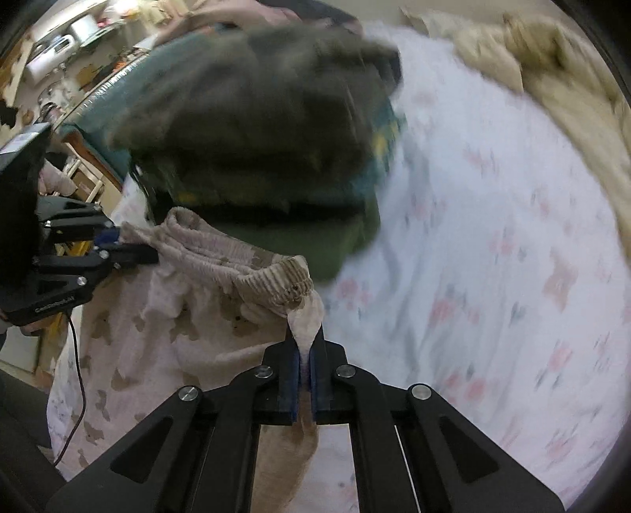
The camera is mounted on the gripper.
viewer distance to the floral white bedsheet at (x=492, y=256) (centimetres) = 18.0
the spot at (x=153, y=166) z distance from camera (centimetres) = 17.6
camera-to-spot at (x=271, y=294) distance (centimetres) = 11.7
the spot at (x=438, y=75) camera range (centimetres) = 34.7
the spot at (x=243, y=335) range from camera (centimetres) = 13.9
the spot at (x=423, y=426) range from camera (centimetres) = 4.8
